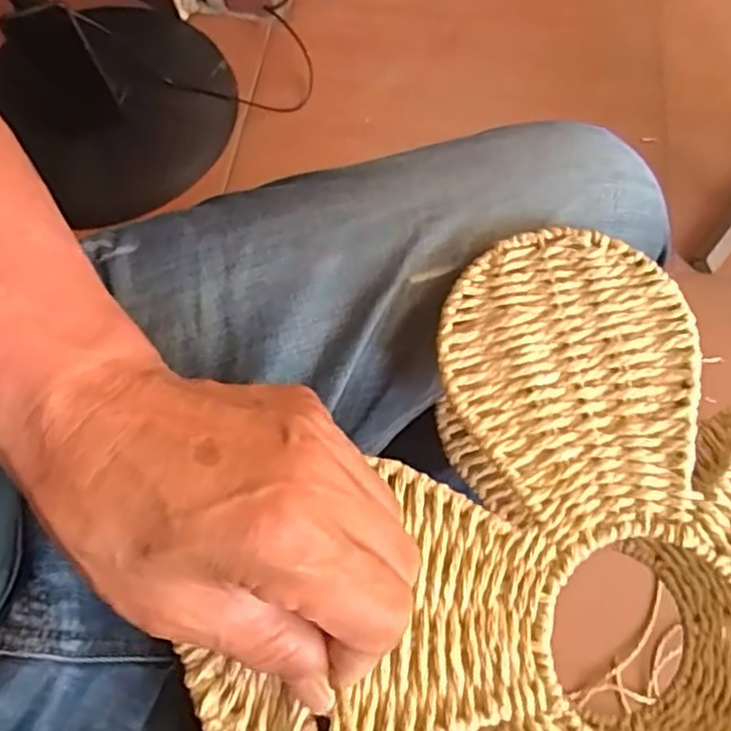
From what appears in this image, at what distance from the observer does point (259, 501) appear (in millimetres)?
221

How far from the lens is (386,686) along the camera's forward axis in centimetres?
27.9

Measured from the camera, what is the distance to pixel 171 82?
0.944 m

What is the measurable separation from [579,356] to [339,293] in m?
0.124

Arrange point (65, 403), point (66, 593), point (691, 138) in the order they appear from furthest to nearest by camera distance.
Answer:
point (691, 138) > point (66, 593) > point (65, 403)

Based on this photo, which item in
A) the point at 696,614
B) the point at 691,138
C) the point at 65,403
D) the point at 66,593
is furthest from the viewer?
the point at 691,138

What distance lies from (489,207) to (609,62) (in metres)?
0.853

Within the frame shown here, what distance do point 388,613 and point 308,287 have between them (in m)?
0.172

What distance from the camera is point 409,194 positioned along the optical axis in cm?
34.7

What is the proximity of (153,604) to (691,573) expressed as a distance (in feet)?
0.907

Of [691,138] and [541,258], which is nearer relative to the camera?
[541,258]

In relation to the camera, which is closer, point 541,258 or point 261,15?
point 541,258

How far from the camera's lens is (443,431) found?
1.325ft

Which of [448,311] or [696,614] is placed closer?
[448,311]

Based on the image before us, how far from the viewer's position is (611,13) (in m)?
1.017

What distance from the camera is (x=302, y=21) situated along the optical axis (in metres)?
1.028

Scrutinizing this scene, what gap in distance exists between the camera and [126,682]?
12.84 inches

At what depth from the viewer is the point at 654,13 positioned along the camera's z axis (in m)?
0.999

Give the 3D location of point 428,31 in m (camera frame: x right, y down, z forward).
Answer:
(0.098, -0.502, 0.964)

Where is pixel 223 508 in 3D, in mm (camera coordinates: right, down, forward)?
(-41, 41, 221)

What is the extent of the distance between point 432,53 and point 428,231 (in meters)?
0.752

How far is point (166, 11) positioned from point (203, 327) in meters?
0.869

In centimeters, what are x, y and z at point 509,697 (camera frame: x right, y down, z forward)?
(5.7, 12.3, 26.7)
